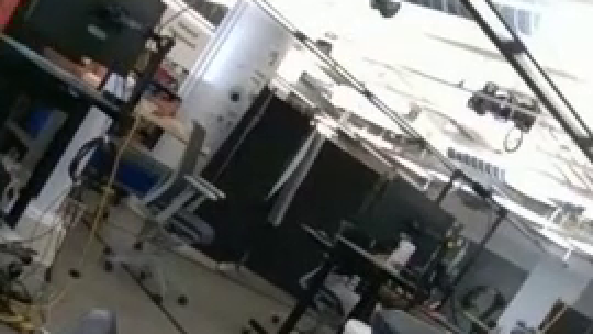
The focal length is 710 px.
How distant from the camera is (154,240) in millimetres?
5443

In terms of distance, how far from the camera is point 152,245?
17.849 ft

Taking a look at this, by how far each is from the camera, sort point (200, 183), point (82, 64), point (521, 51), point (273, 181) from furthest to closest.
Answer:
point (273, 181) > point (200, 183) > point (521, 51) > point (82, 64)

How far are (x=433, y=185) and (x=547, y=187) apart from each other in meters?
0.815

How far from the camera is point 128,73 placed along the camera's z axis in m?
3.409

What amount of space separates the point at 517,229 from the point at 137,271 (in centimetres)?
286.5

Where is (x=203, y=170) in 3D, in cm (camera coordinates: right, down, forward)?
(-72.8, 2.9, 544.7)

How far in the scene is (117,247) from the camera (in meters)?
5.099

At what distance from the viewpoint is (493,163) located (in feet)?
18.793

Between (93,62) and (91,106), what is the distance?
24.7 centimetres

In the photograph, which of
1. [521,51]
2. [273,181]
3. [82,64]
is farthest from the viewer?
[273,181]

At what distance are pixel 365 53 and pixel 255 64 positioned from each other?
0.870 metres

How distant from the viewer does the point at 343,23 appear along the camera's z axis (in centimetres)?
576.5

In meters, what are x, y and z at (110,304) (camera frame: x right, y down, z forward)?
(-1.076, 0.795, 3.982)

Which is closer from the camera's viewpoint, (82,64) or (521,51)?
(82,64)

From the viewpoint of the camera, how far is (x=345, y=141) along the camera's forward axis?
587.1cm

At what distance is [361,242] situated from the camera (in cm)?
516.8

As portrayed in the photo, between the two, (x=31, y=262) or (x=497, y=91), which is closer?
(x=31, y=262)

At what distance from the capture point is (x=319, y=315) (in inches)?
215.60

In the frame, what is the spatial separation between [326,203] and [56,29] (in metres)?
2.904

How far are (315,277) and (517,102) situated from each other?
2.003 meters

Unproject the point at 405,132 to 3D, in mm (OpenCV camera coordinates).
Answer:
(823, -256, 5836)

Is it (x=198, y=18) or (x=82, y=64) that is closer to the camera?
(x=82, y=64)
